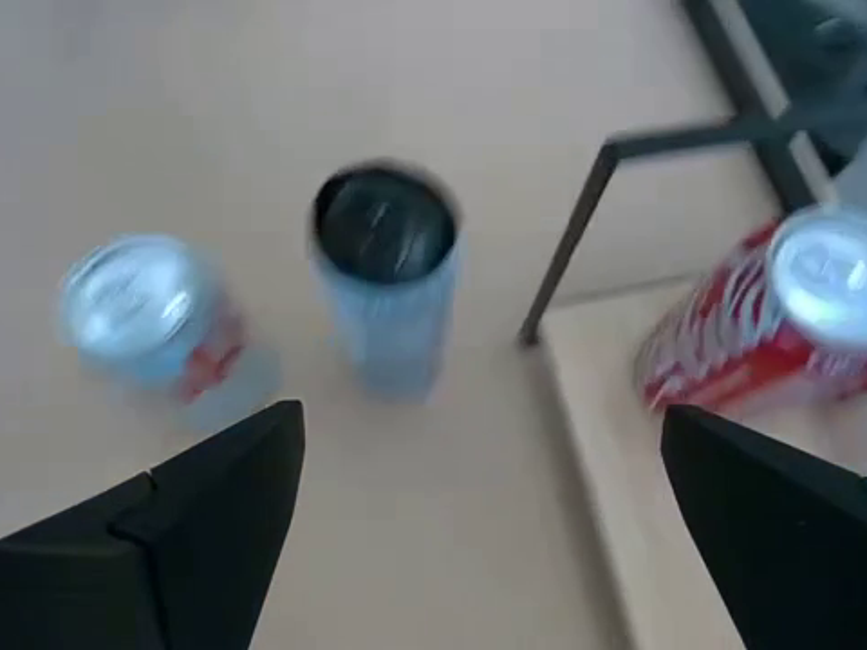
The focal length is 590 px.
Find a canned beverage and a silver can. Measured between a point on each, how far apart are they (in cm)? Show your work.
Canned beverage: pixel (808, 306), depth ≈ 19.5 cm
Silver can: pixel (848, 278), depth ≈ 19.5 cm
Gap in the image plane ≈ 1.7 cm
Depth gap = 19.5 - 19.5 = 0.0 cm
Straight-line distance = √(gap in the image plane² + depth gap²) = √(1.7² + 0.0²) = 1.7 cm
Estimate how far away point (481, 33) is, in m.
0.460
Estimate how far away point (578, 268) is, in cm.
38.4
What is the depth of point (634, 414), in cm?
29.7
